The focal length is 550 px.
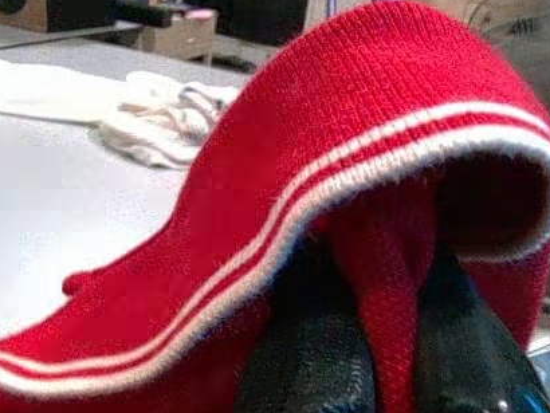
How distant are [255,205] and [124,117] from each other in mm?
649

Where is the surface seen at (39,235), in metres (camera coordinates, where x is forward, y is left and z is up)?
(0.473, 0.196, -0.025)

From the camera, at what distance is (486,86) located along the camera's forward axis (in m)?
0.06

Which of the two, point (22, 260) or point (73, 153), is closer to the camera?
point (22, 260)

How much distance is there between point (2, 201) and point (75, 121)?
0.22 metres

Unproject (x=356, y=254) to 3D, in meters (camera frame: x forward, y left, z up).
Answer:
(0.067, -0.010, -0.006)

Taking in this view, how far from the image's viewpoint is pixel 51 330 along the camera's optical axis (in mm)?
97

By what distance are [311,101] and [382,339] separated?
31 mm

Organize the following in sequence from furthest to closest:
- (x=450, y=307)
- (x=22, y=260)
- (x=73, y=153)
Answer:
1. (x=73, y=153)
2. (x=22, y=260)
3. (x=450, y=307)

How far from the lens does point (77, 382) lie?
85 millimetres

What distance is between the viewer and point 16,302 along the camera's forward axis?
395 millimetres

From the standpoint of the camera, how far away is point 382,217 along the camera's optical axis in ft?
0.22

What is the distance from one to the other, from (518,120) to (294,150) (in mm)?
26

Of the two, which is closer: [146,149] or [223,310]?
[223,310]

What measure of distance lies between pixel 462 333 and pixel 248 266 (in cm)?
2.5

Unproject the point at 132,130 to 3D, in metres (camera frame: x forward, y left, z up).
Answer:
(0.662, 0.168, 0.089)

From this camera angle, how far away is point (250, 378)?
2.41 inches

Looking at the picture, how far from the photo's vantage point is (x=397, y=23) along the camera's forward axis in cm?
7.0

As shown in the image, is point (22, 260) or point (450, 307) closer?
point (450, 307)

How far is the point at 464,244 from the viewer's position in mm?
75

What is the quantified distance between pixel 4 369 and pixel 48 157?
21.71 inches

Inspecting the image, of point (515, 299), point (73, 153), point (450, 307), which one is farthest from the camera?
point (73, 153)

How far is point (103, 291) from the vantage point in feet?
0.32
